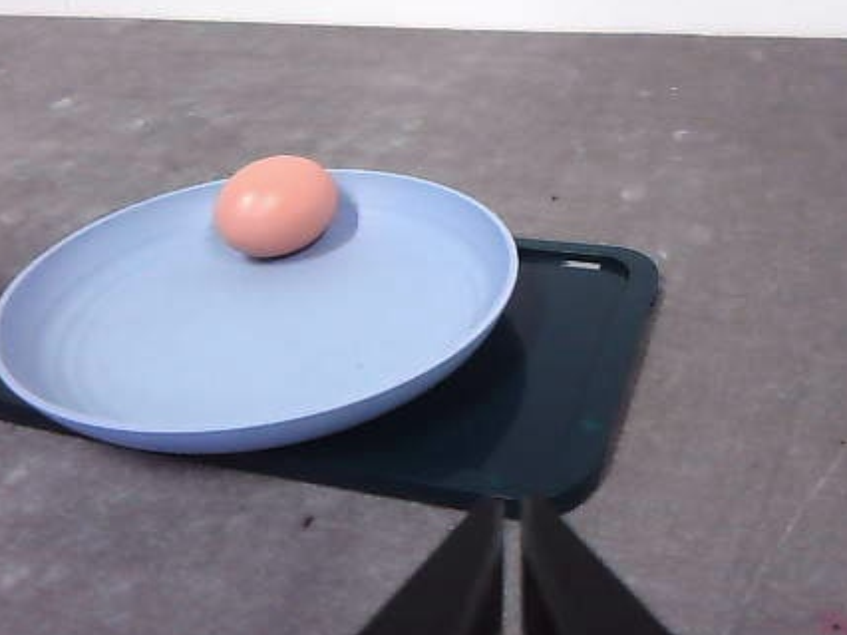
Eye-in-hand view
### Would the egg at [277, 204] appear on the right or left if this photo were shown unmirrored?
Left

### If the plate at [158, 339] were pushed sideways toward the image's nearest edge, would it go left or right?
Left

